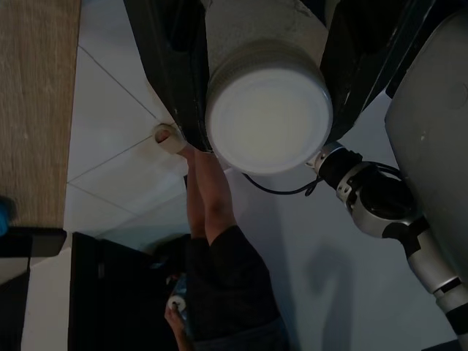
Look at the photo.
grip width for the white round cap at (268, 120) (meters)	0.034
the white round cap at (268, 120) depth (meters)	0.078
